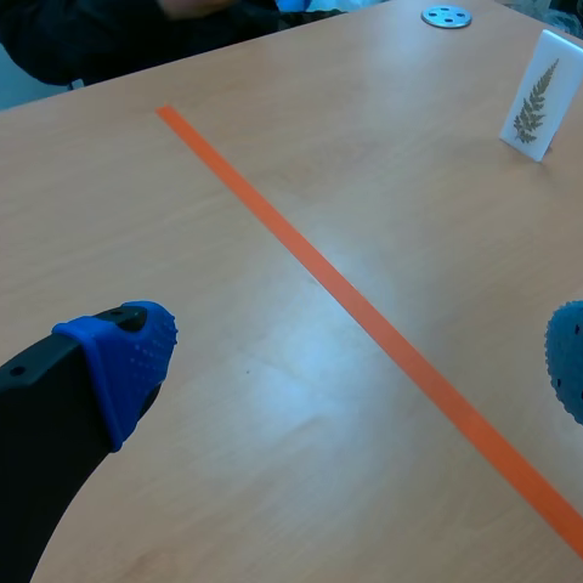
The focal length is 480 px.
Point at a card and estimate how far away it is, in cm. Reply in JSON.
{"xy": [544, 96], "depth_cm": 46.8}
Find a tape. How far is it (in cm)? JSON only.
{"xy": [380, 327], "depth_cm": 36.8}
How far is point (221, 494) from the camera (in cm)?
29.0
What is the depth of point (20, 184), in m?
0.453
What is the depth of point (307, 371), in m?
0.343
